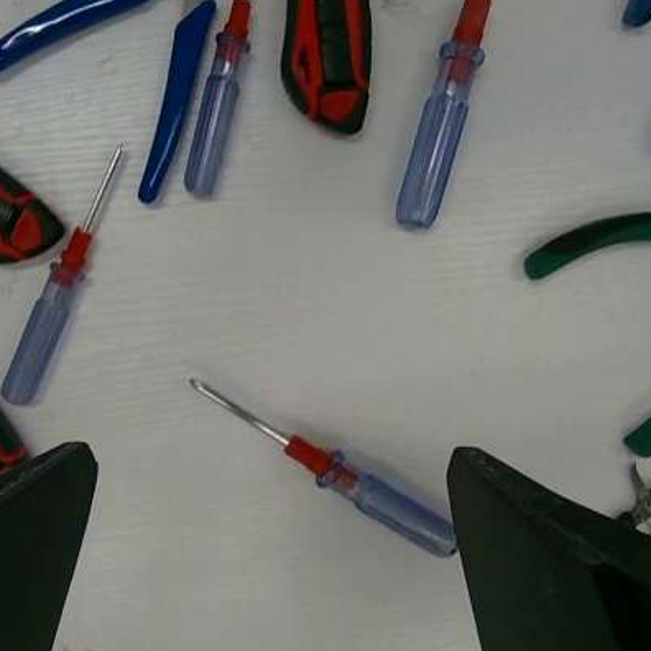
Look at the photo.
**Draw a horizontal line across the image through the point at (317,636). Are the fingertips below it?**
No.

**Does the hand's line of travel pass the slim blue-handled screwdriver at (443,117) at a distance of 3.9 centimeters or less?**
no

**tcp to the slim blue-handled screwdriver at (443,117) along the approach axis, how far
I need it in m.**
0.191 meters from the fingertips.

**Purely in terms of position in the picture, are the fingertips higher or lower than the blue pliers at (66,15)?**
In the picture, the fingertips appear lower than the blue pliers at (66,15).

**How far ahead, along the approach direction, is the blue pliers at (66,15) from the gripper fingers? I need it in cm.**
Approximately 21.0 centimeters.

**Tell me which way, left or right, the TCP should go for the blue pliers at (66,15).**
I'm going with left.

